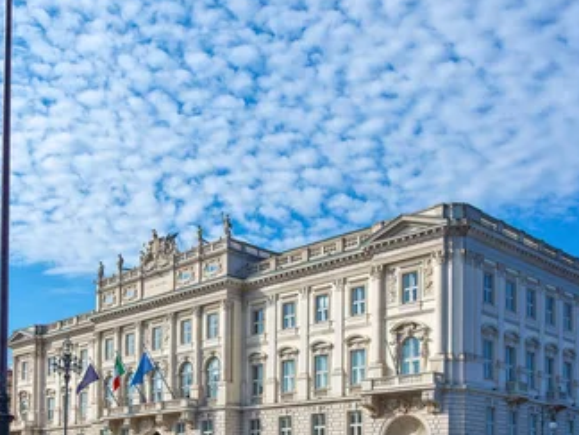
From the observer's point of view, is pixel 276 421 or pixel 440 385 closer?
pixel 440 385

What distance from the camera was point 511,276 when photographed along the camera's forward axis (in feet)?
206

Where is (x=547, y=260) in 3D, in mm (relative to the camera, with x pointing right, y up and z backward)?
(15409, -2617, -65247)

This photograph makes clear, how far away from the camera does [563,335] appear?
6695cm

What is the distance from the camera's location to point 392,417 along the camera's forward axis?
60209mm

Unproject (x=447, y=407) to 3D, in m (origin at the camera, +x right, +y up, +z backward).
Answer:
(8.42, -10.14, -57.24)

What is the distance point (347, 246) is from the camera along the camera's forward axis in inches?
2617

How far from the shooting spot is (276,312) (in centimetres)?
7082

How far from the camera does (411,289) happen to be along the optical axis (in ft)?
200

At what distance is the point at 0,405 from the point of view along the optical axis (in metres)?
40.2

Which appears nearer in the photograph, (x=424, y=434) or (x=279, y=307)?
(x=424, y=434)

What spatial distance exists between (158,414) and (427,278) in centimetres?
2634

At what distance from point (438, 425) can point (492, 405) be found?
3.86 m

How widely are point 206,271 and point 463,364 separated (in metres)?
24.1

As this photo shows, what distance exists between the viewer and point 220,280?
72.9 meters

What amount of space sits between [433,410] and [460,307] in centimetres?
576

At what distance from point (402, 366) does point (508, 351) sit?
20.4 ft

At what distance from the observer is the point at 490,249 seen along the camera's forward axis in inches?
2405

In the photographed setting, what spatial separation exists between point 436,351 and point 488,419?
478cm

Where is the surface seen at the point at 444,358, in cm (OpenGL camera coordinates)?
(829, -762, -5782)

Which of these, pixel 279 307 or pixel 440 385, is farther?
pixel 279 307
